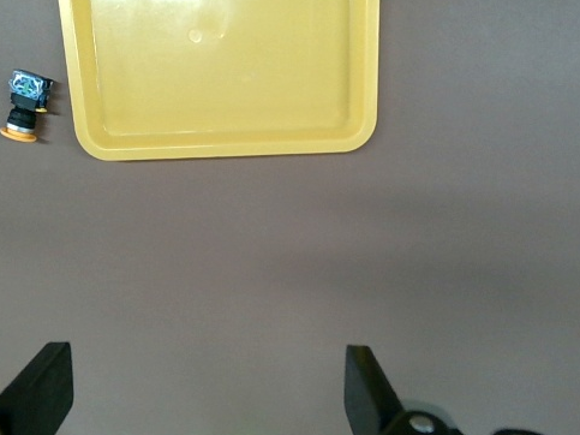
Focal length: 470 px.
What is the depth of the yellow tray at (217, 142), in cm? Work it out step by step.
Actual size ≈ 33.7 cm
Edges: (62, 31), (379, 20)
Size in the image = √((379 - 62)² + (31 - 20)²) = 317 px
Distance = focal length × actual size / size in the image = 470 × 33.7 / 317 = 50.0 cm
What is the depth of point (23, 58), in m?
0.53
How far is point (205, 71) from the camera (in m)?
0.53
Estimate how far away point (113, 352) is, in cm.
61.8
